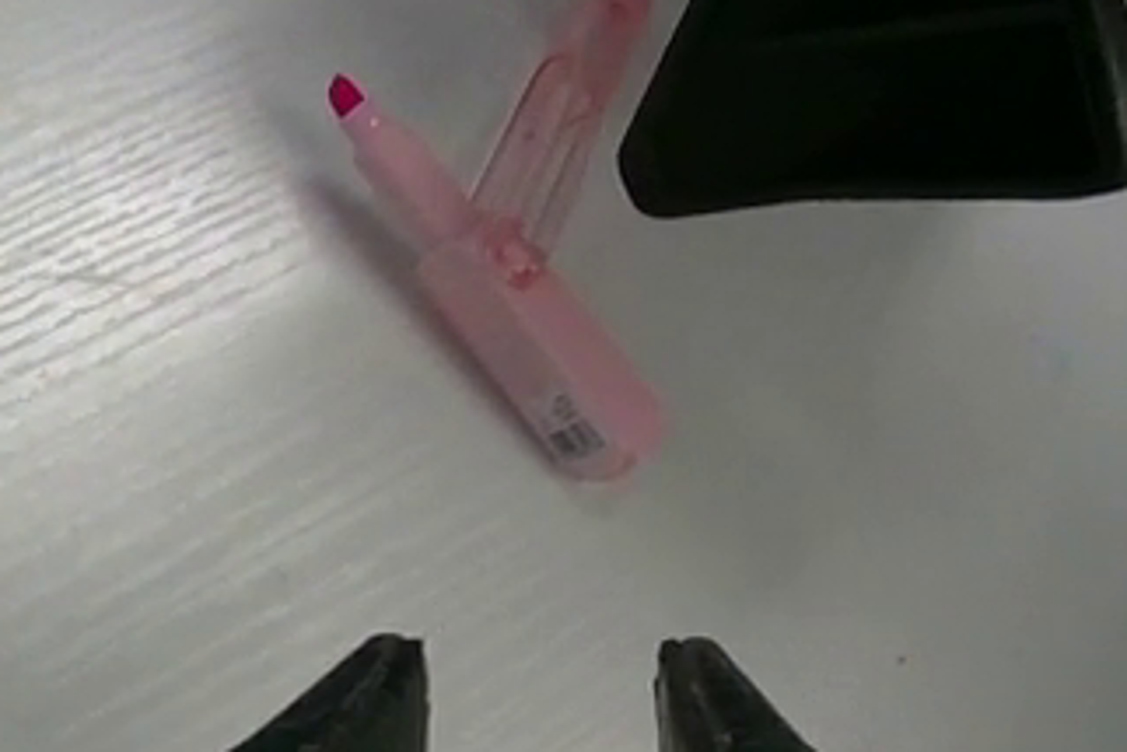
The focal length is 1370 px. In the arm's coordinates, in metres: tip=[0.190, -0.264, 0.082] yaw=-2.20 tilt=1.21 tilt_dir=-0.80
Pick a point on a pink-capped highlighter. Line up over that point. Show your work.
Pink-capped highlighter: pixel (481, 239)
Going straight down, the gripper lands at: (358, 739)
Gap right in the picture ~ 0.011 m
Gap up in the picture ~ 0.078 m
Picture right, in the arm's axes = (cos(yaw), sin(yaw)) = (cos(-2.20), sin(-2.20)) = (-0.589, -0.808)
Picture up, in the arm's axes = (-sin(yaw), cos(yaw)) = (0.808, -0.589)
Move = gap right * picture right + gap up * picture up = 0.011 * (-0.589, -0.808) + 0.078 * (0.808, -0.589) = (0.057, -0.055) m
Target = tip + move = (0.190, -0.264) + (0.057, -0.055) = (0.247, -0.319) m
Length of the move = sqrt(0.057**2 + (-0.055)**2) = 0.079 m
Lined up to begin with (within 0.02 m)? 0.079 >= 0.02, so no
